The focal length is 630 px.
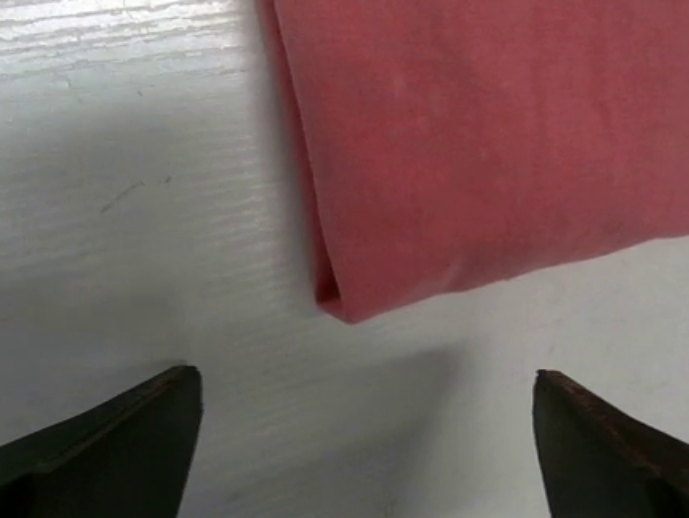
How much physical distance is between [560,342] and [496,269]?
5.8 cm

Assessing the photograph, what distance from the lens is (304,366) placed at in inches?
6.36

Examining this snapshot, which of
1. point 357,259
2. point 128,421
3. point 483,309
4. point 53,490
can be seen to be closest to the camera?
point 53,490

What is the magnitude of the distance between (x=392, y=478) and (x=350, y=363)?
41 millimetres

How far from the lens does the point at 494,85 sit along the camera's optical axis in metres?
0.127

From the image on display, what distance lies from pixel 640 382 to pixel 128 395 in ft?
0.541

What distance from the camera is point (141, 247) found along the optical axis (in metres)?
0.143

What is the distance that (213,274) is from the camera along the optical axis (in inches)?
5.87

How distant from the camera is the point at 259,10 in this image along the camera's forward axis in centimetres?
13.9

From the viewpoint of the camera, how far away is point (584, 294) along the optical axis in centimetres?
18.5

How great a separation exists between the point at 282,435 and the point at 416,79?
0.097 m

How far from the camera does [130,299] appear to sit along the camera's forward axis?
14.4cm

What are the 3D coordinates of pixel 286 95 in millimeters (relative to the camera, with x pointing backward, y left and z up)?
(-144, 12, 37)

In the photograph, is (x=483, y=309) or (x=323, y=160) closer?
(x=323, y=160)

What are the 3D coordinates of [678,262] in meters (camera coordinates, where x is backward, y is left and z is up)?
(-0.194, -0.109, -0.001)

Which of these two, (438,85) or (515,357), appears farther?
(515,357)

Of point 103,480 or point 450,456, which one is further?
point 450,456

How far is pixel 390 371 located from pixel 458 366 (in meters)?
0.021

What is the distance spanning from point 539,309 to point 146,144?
116 millimetres

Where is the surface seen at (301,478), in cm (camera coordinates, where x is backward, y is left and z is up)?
(-16.9, 1.2, -6.1)

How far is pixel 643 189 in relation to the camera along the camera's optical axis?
0.143 meters

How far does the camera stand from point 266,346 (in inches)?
6.18

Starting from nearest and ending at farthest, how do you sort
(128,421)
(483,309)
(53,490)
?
(53,490), (128,421), (483,309)
